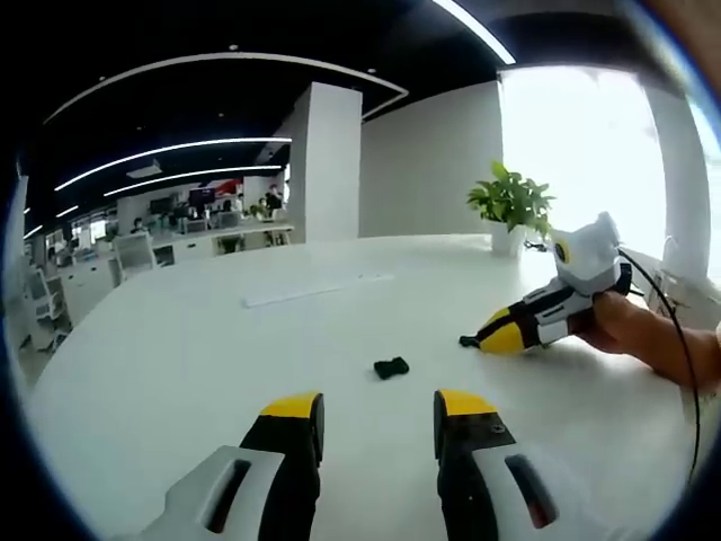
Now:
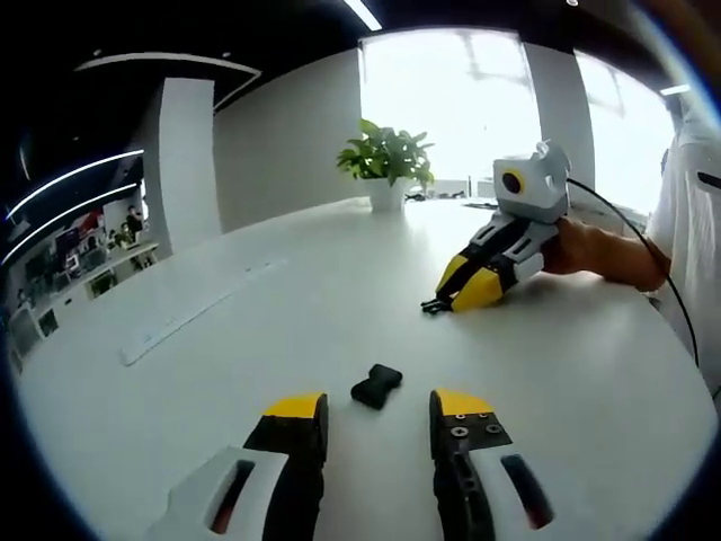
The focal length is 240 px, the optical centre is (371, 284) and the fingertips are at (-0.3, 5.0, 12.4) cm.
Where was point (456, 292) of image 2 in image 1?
[489, 336]
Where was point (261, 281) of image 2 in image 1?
[368, 288]
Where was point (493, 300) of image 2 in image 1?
[518, 353]
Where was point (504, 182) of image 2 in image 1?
[556, 250]
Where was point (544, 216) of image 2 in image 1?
[581, 288]
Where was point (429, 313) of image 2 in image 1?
[462, 346]
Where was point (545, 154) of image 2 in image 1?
[593, 229]
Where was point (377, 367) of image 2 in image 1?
[399, 358]
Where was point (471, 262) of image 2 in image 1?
[511, 315]
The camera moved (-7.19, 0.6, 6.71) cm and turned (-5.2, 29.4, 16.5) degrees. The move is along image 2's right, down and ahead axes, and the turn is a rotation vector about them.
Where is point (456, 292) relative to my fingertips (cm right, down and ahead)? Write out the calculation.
In image 1: (489, 336)
Lens distortion: too large to triangulate
Estimated depth ~ 23.1 cm
Right of the camera ~ 8.6 cm
Down from the camera ~ 0.8 cm
From the fingertips = (right, down, depth) - fingertips = (8.6, 0.8, 23.1) - (-0.3, 5.0, 12.4) = (8.9, -4.2, 10.7) cm
Would the fingertips close on that exact spot? no
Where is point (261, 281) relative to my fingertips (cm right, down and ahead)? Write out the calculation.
In image 1: (368, 288)
Lens distortion: too large to triangulate
Estimated depth ~ 32.1 cm
Right of the camera ~ -15.8 cm
Down from the camera ~ -0.5 cm
From the fingertips = (right, down, depth) - fingertips = (-15.8, -0.5, 32.1) - (-0.3, 5.0, 12.4) = (-15.5, -5.5, 19.7) cm
Would the fingertips close on that exact spot? no
